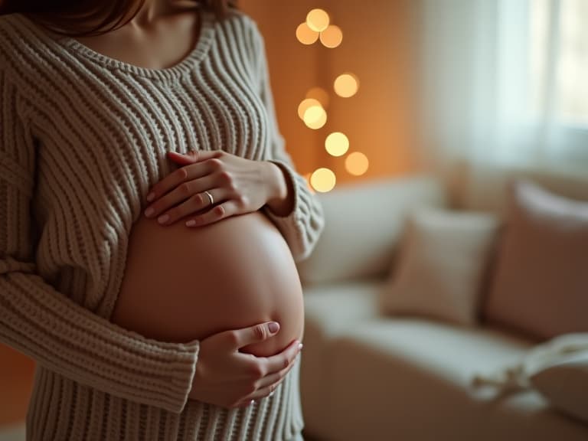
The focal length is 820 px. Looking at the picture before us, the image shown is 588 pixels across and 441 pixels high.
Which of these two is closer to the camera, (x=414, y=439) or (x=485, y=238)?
(x=414, y=439)

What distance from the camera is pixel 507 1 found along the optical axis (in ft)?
9.34

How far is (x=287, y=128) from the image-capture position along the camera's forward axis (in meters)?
4.04

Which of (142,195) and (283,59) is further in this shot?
(283,59)

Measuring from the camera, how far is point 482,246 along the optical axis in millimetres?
2560

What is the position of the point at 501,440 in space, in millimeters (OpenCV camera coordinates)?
(477, 507, 1901)

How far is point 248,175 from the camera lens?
1126mm

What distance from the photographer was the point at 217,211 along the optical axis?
3.53 ft

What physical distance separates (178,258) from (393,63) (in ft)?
7.97

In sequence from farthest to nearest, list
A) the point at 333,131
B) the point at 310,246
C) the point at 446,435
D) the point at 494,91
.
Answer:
the point at 333,131 → the point at 494,91 → the point at 446,435 → the point at 310,246

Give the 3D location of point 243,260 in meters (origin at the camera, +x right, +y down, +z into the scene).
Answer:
(-0.07, 0.05, 1.09)

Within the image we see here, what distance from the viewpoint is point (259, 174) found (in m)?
1.15

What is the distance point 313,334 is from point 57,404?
56.2 inches

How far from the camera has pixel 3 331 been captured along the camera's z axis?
3.32ft

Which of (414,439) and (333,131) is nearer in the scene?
(414,439)

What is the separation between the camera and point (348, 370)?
2342mm

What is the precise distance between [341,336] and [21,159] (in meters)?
1.52

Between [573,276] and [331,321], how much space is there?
0.70 m

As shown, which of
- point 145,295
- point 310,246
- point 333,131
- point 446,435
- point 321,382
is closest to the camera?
point 145,295

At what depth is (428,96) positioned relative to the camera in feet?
10.3

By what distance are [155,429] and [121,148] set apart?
0.37 m

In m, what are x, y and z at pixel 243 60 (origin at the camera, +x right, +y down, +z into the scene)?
(-0.08, -0.25, 1.25)

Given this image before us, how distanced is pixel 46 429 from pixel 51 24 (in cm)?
54
